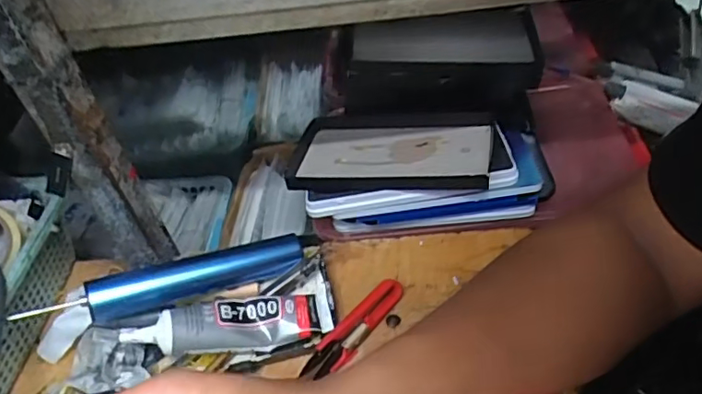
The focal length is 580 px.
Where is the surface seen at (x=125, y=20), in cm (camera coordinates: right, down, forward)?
(-13.4, -10.5, 35.5)

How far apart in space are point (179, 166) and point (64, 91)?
390 millimetres

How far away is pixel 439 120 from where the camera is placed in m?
0.525

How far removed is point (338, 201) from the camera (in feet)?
1.578

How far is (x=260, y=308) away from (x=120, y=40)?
0.647ft

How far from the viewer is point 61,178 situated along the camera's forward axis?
1.311 feet

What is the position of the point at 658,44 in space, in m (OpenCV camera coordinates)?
(0.386, -0.191, 0.716)

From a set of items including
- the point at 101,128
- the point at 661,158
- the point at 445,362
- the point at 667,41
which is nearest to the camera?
the point at 445,362

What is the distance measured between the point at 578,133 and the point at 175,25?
15.65 inches

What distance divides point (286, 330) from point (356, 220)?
0.127m

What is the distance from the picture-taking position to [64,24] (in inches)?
14.02

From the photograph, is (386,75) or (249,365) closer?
(249,365)

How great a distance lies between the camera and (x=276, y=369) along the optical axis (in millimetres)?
403

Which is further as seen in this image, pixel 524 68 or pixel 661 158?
pixel 524 68

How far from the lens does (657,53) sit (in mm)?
724

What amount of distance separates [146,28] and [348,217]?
0.216m

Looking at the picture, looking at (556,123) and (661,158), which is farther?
(556,123)

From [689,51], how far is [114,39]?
0.653 m

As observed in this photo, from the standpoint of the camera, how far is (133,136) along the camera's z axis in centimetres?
74.6

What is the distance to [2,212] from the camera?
47.3cm

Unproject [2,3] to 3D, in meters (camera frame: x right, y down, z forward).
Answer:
(-0.183, -0.102, 0.317)

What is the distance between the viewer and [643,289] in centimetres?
33.3

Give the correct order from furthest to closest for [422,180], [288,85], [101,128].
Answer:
[288,85] > [422,180] > [101,128]
